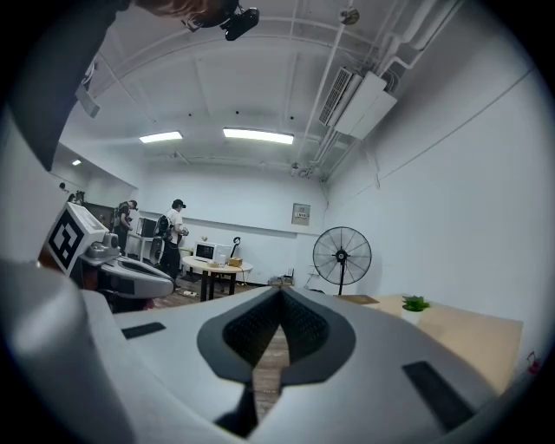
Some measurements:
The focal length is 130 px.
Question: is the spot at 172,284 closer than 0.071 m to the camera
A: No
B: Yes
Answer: A

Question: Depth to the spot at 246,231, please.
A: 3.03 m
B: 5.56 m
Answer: A

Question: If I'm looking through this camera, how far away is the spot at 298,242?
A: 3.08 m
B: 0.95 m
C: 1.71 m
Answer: A

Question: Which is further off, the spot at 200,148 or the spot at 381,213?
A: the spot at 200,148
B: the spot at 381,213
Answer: A

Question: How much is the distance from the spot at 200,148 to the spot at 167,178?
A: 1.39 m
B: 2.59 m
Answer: A

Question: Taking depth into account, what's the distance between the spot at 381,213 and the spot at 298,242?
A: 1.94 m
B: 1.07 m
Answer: A

